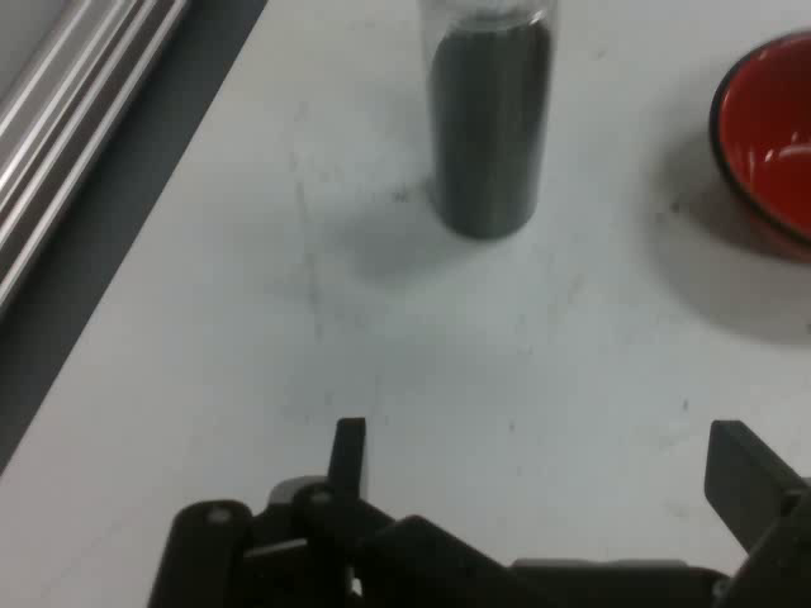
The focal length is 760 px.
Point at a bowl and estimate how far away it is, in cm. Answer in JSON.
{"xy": [766, 138], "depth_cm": 46.3}
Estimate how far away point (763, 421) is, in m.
0.397
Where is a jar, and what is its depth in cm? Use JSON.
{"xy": [491, 119], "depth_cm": 37.5}
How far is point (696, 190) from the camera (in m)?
0.464
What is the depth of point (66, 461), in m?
0.421
